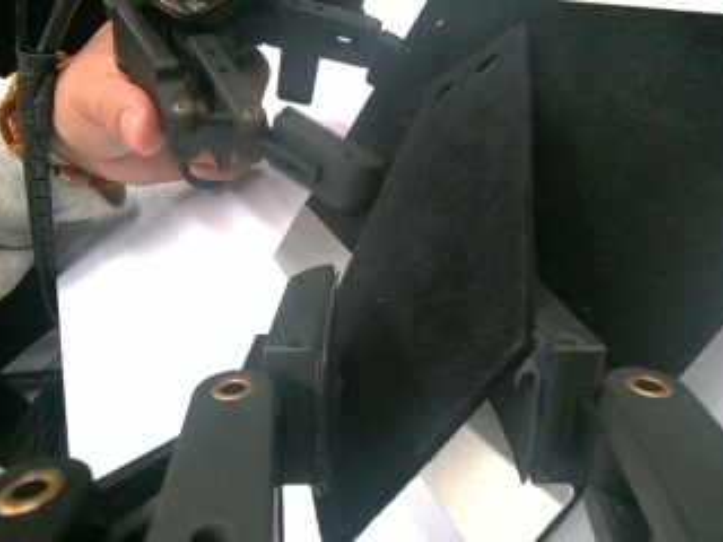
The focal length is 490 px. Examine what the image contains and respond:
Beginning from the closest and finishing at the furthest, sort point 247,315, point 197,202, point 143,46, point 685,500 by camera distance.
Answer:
1. point 685,500
2. point 143,46
3. point 247,315
4. point 197,202

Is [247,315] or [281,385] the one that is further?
[247,315]

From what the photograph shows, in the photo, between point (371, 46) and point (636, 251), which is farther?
point (371, 46)

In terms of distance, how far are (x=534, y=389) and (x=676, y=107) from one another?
5.9 cm

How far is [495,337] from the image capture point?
7.2 cm

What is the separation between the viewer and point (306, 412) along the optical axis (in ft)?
0.24

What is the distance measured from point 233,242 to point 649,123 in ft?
0.64

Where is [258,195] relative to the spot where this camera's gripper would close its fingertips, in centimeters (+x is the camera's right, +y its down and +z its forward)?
(-6.5, -4.9, 15.2)

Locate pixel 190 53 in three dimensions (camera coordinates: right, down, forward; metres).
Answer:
(-0.064, -0.081, 0.183)

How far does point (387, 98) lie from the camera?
7.50 inches

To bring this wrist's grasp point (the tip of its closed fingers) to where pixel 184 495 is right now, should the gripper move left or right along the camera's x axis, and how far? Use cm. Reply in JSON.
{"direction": "left", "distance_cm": 2.9}

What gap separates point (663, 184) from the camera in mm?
87

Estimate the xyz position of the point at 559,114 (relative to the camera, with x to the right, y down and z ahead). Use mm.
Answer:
(45, -35, 110)

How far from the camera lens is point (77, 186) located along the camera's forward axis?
269mm

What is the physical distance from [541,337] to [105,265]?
0.27 meters

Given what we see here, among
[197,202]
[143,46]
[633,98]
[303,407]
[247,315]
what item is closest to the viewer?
[303,407]

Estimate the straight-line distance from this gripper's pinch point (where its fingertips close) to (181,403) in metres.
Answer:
0.12

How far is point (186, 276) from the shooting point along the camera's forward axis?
24.2 cm

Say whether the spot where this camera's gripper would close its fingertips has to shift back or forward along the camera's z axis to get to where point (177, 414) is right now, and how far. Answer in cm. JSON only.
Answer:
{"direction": "forward", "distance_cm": 7.4}

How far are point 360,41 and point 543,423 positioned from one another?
19.7cm

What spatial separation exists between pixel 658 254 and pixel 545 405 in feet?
0.13

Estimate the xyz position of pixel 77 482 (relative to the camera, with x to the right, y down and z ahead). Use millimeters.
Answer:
(-32, 24, 55)

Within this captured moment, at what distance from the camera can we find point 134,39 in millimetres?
180

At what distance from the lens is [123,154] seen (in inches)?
9.55

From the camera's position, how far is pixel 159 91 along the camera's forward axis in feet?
0.60

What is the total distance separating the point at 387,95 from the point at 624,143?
114 mm
